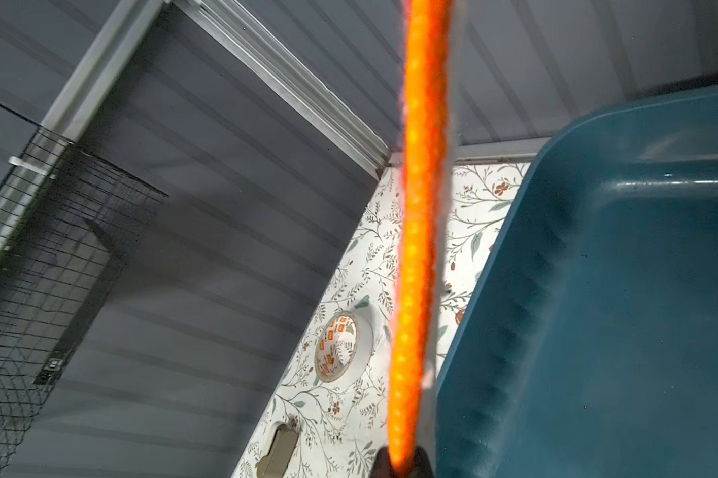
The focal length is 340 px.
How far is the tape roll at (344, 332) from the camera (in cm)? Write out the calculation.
Actual size ≈ 8.8 cm
Opposite edges: (344, 311), (344, 378)
Apparent size = 378 − 311 = 67 px
Distance from the camera = focal length × actual size / apparent size = 340 × 8.8 / 67 = 44.7 cm
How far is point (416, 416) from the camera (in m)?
0.084
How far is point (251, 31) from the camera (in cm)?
48.2
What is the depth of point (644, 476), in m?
0.204
